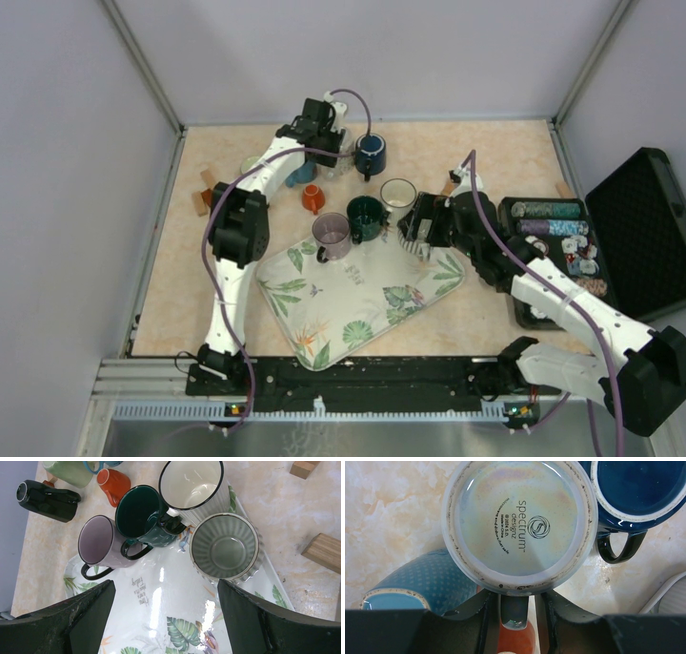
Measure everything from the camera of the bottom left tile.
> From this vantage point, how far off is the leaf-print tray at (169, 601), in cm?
approx. 32.3 cm
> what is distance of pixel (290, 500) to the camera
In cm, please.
approx. 26.0 cm
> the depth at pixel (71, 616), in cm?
approx. 8.3 cm
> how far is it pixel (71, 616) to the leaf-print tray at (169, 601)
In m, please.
approx. 0.250 m
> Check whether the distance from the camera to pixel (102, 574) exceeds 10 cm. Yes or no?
yes
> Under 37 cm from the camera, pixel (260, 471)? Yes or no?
yes
